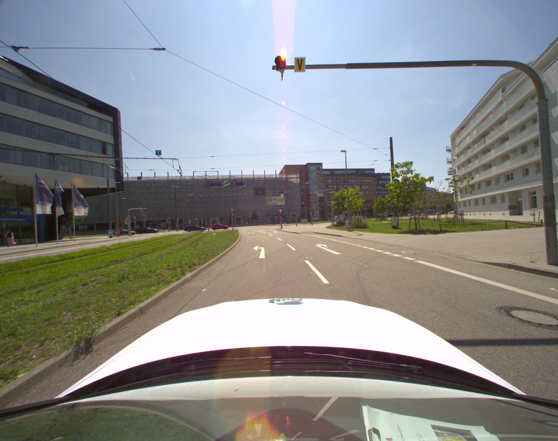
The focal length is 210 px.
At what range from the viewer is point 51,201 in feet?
65.4

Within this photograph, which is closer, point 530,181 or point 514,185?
point 530,181

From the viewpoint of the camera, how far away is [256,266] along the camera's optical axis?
728cm

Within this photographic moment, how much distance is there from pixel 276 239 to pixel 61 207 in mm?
23357

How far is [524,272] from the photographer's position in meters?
5.36

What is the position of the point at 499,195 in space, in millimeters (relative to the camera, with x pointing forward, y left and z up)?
(35514, -36877, 3992)

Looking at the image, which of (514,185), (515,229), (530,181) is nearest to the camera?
(515,229)

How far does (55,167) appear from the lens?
2898 centimetres

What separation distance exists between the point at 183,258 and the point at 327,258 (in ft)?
20.0

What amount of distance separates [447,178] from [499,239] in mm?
14559

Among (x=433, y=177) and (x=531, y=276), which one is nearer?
(x=531, y=276)

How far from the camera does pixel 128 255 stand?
10.7m

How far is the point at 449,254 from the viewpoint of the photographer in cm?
801

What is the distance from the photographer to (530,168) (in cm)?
2689

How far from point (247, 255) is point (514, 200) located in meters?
44.3

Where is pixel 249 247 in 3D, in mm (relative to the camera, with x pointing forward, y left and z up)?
(13296, 2150, -1741)

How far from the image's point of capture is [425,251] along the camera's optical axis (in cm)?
901

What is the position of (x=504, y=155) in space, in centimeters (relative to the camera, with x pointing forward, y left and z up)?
(3296, -3501, 988)

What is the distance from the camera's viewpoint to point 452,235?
1294 centimetres

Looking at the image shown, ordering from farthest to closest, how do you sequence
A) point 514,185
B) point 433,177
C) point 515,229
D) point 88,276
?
1. point 514,185
2. point 433,177
3. point 515,229
4. point 88,276

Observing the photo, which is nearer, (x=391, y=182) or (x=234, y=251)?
(x=234, y=251)

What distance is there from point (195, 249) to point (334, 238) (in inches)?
407

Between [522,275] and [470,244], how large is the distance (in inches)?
181
